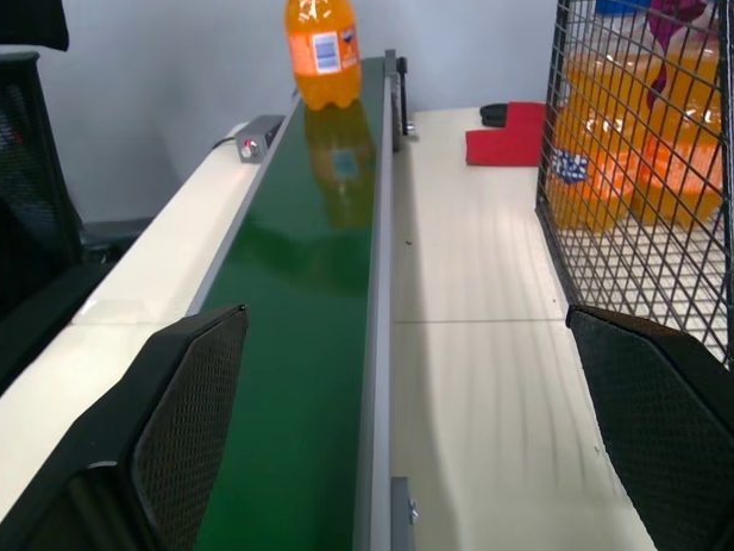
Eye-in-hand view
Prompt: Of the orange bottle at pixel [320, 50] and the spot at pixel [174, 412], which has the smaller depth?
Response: The spot at pixel [174, 412]

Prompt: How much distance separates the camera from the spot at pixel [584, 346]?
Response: Approx. 4 inches

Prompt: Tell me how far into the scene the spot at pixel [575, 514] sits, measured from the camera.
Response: Approx. 8 inches

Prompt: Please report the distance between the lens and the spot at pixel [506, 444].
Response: Approx. 9 inches

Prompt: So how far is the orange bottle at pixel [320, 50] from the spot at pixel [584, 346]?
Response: Approx. 17 inches

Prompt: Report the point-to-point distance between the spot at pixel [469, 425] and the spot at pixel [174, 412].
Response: Approx. 8 inches

